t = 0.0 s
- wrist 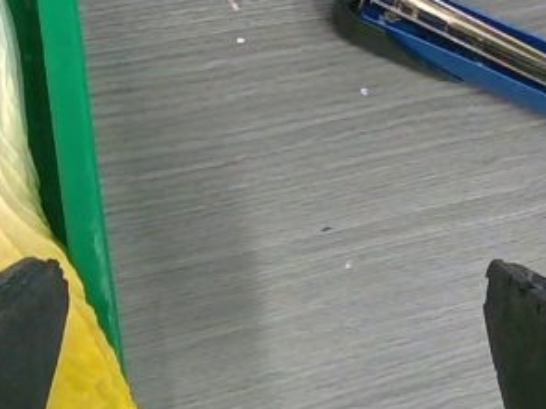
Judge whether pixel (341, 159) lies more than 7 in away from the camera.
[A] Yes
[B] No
[A] Yes
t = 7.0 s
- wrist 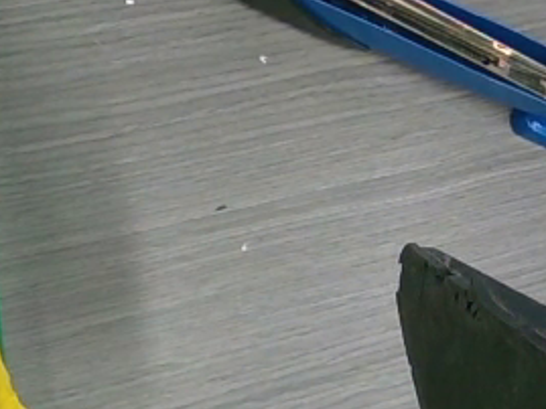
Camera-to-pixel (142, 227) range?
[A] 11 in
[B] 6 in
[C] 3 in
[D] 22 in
[A] 11 in
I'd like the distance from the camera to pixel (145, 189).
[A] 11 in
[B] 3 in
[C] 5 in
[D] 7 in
[A] 11 in
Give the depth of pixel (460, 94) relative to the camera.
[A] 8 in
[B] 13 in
[B] 13 in
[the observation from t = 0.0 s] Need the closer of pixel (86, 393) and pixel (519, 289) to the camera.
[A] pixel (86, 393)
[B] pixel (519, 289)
[B] pixel (519, 289)
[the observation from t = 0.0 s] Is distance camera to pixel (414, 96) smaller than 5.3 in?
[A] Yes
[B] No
[B] No
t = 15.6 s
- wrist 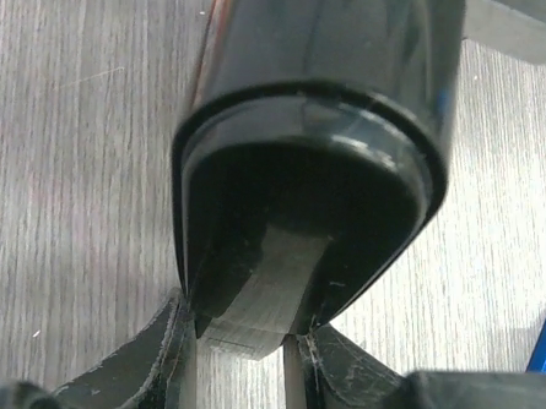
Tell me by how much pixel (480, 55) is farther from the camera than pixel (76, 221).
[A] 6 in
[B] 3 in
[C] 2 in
[B] 3 in
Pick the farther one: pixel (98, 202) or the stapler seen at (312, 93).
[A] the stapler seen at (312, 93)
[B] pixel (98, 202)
[B] pixel (98, 202)
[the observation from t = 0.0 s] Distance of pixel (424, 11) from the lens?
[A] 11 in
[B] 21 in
[A] 11 in
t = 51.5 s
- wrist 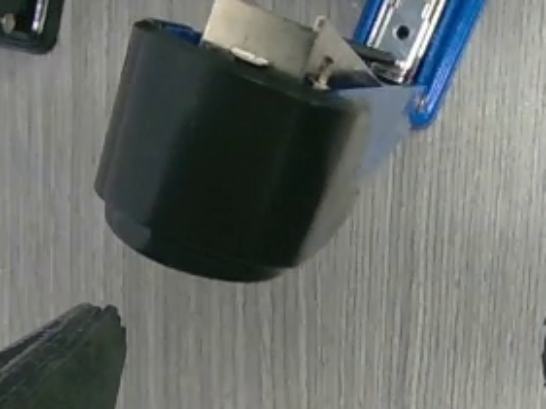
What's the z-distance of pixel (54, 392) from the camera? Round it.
5 in.
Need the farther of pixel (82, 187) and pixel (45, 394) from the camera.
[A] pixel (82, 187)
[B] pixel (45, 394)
[A] pixel (82, 187)
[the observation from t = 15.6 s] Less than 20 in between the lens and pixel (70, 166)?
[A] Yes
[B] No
[A] Yes
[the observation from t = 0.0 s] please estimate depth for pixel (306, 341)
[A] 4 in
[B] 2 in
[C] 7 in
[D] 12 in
[D] 12 in
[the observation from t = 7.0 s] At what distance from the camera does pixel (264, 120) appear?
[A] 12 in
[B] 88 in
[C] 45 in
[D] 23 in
[A] 12 in
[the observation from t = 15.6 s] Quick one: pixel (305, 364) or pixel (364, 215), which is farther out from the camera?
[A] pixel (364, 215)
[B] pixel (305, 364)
[B] pixel (305, 364)
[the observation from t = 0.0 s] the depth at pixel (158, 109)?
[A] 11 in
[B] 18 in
[A] 11 in
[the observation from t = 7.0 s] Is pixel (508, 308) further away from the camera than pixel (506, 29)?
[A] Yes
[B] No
[B] No
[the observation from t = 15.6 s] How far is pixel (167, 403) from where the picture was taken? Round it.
3 in.
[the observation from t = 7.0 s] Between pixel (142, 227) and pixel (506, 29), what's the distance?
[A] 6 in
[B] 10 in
[A] 6 in
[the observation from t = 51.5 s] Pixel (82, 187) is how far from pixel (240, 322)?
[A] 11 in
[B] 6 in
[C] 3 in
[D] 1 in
[C] 3 in
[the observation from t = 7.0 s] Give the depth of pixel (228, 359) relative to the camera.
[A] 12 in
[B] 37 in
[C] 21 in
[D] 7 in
[A] 12 in
